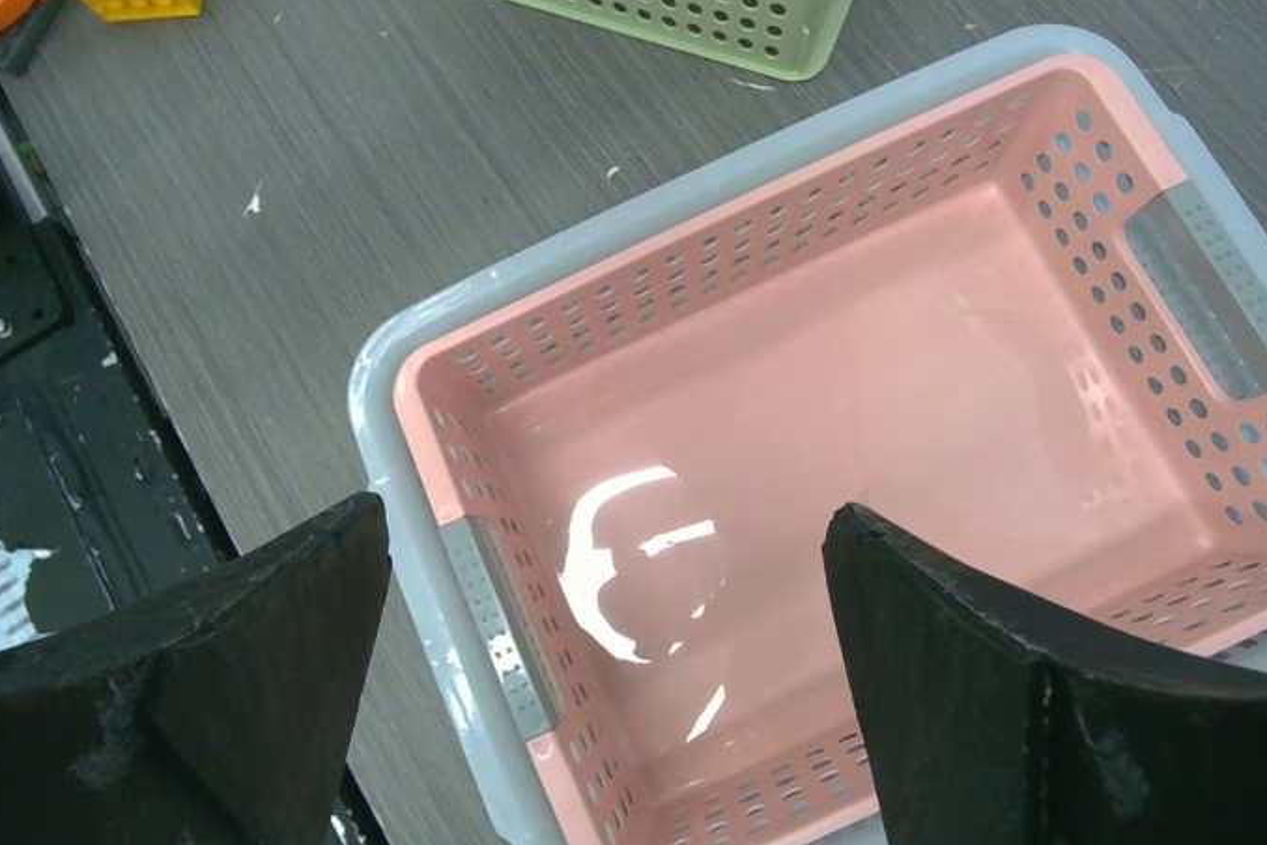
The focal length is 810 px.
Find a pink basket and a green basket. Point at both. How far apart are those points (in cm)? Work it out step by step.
Pink basket: at (890, 339), depth ≈ 38.0 cm
Green basket: at (754, 15), depth ≈ 41.1 cm
Gap across the image ≈ 17.9 cm
Depth gap = 41.1 − 38.0 = 3.1 cm
Distance = √(gap across the image² + depth gap²) = √(17.9² + 3.1²) = 18.2 cm
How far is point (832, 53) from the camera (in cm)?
44.7
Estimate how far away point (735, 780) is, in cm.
34.0
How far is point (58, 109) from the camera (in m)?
0.489
